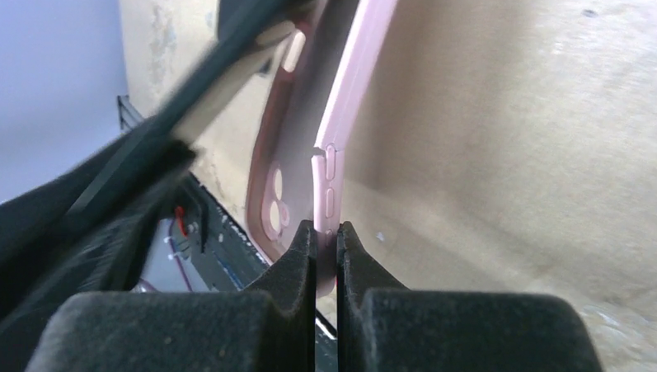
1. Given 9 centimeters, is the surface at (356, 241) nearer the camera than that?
no
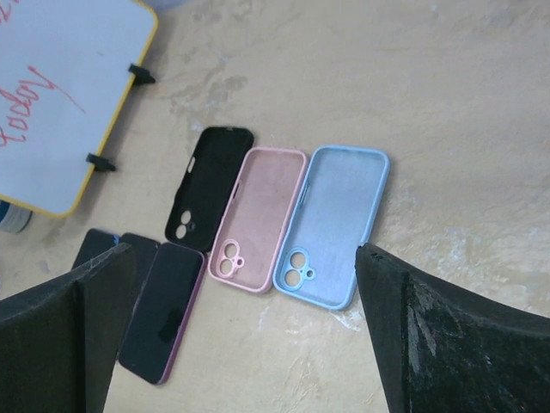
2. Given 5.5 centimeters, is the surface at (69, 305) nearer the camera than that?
no
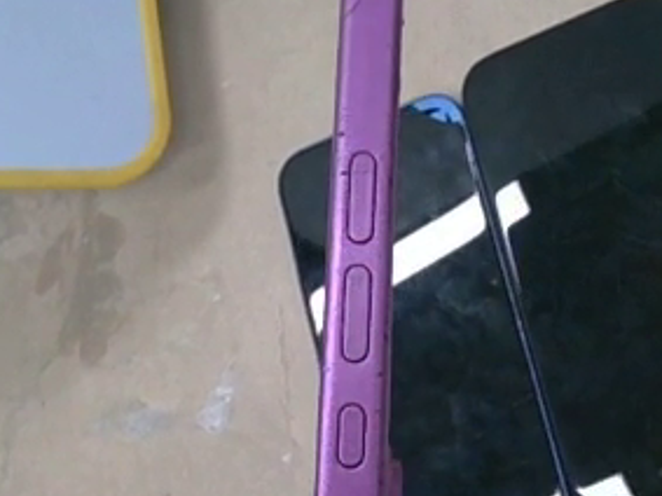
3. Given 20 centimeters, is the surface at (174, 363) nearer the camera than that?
no
